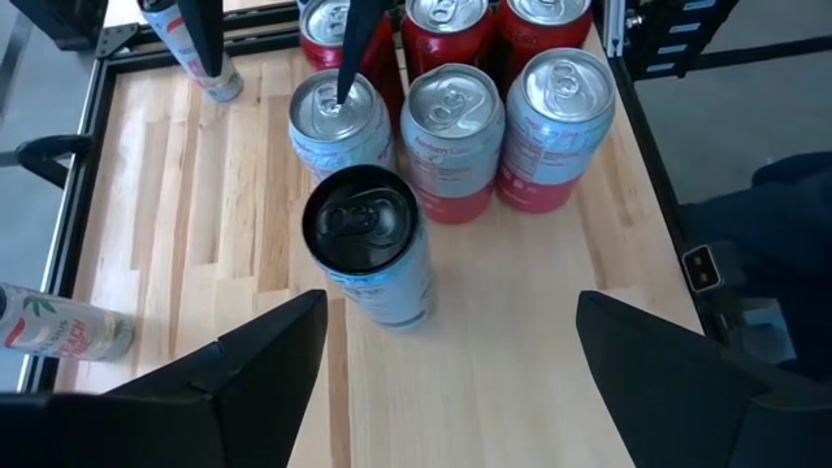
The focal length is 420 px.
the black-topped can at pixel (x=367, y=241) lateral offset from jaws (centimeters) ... 3.3 left
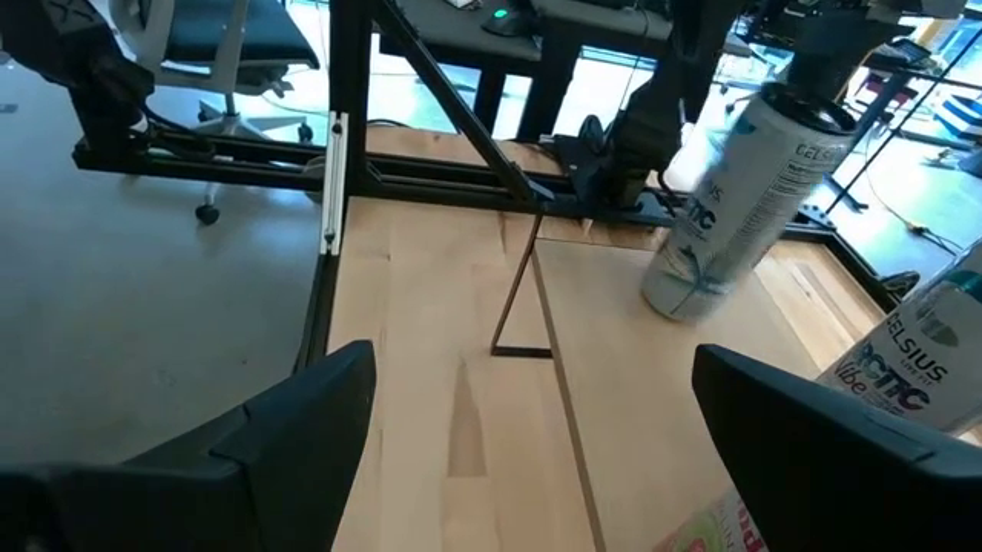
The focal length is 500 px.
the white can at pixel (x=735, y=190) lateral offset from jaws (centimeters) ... 12.8 right
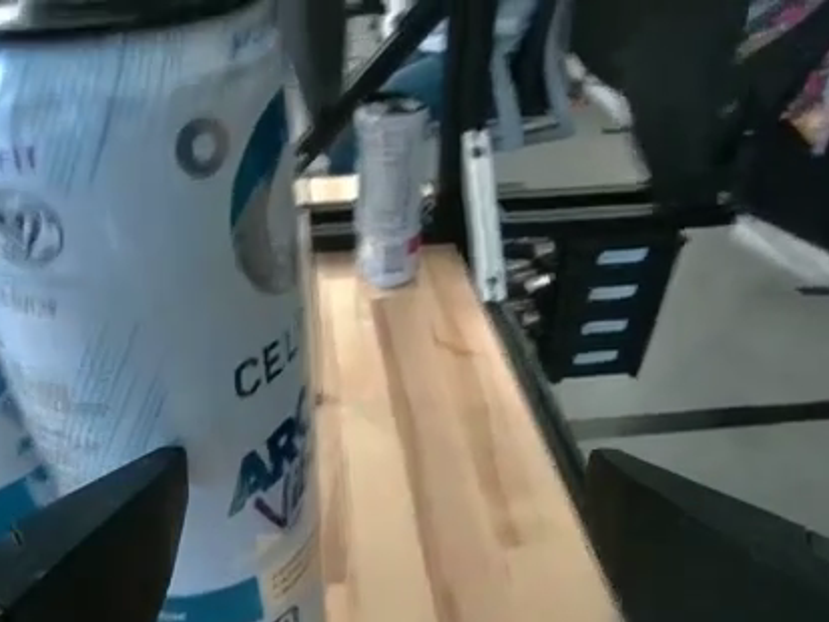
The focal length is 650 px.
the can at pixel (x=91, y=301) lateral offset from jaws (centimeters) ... 4.5 left
